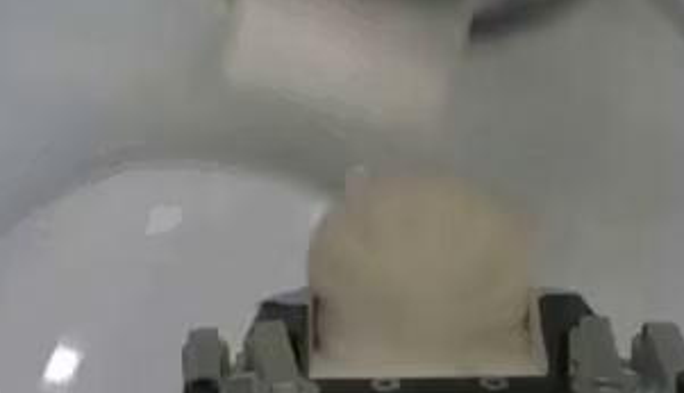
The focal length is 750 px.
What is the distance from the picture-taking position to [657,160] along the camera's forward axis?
487 mm

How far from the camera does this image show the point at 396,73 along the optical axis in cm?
26.9

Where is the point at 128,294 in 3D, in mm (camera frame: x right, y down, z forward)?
(-122, 55, 444)

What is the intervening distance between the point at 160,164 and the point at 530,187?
0.229 meters

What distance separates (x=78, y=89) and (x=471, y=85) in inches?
9.38

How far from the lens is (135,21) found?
0.447m

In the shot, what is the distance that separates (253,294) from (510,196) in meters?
0.171

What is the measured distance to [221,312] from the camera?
0.451m

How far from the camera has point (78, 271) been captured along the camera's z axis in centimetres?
43.7

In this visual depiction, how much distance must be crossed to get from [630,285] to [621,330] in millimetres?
30

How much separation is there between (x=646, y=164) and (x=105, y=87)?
34.6 cm

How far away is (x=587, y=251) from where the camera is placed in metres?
0.484

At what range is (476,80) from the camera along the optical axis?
471 mm

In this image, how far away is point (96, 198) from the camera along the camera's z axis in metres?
0.428

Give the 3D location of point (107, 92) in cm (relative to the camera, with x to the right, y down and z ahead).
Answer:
(-13.7, -6.2, 44.6)

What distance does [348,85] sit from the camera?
26.9 centimetres

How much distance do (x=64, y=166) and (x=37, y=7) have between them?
0.310 feet

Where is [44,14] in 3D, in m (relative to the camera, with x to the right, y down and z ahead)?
(-0.174, -0.107, 0.441)
